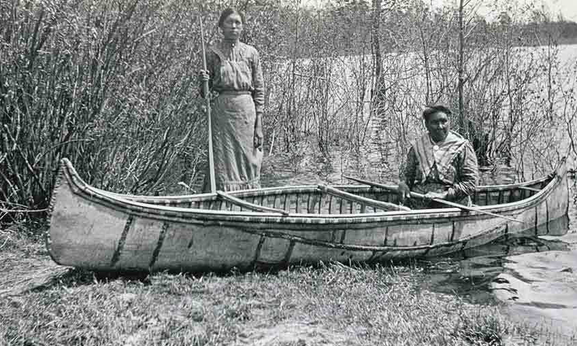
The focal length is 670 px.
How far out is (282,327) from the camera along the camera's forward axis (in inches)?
184

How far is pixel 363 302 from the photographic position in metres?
5.21

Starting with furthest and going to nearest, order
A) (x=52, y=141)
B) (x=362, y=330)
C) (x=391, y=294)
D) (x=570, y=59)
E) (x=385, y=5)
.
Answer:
(x=385, y=5), (x=570, y=59), (x=52, y=141), (x=391, y=294), (x=362, y=330)

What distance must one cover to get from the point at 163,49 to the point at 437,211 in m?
3.74

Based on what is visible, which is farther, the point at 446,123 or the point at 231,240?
the point at 446,123

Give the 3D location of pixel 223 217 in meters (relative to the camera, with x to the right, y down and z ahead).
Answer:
(-0.54, 0.37, 5.57)

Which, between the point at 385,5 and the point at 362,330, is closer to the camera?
the point at 362,330

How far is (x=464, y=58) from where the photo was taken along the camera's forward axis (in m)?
11.4

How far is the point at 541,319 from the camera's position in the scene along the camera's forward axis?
18.4ft

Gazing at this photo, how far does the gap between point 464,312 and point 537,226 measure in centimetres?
351

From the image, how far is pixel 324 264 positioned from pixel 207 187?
1.91 meters

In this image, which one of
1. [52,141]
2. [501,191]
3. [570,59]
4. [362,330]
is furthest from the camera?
[570,59]

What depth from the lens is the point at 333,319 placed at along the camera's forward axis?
15.8ft

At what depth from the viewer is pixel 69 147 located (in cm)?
686

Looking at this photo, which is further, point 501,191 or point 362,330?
point 501,191

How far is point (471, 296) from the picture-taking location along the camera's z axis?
6.13 meters

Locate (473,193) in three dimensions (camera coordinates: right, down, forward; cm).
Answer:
(211, 23, 773)

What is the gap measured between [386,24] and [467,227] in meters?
6.25

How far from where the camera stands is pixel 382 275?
631 cm

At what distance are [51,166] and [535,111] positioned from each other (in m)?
8.01

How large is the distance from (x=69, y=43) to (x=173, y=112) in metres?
2.14

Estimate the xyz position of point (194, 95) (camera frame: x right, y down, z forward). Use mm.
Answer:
(-1214, -1007, 8642)

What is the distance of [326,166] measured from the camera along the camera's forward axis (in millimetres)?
12287
